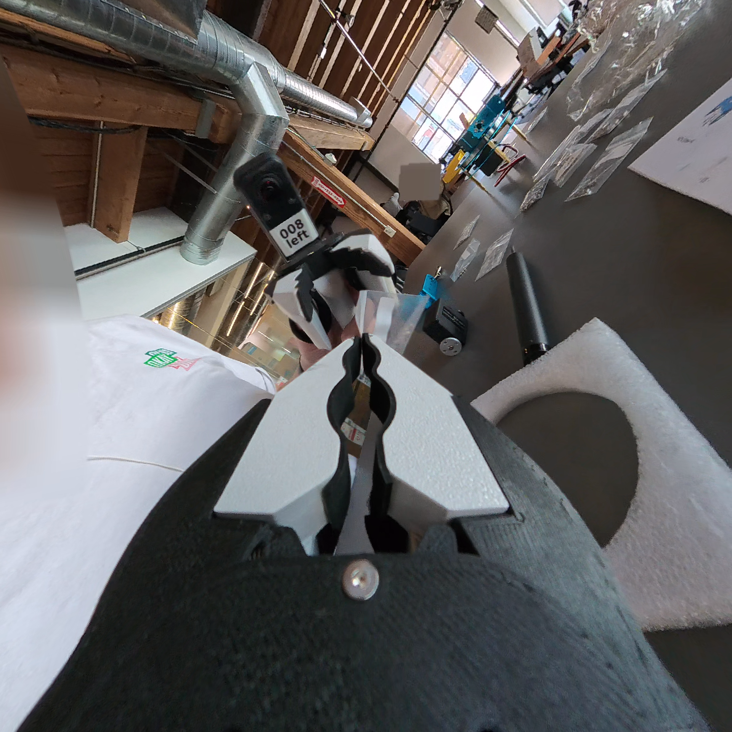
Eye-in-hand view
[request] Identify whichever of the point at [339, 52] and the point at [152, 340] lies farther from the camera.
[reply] the point at [339, 52]
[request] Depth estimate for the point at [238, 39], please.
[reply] 2.297 meters
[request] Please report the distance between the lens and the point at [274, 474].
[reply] 0.072 meters
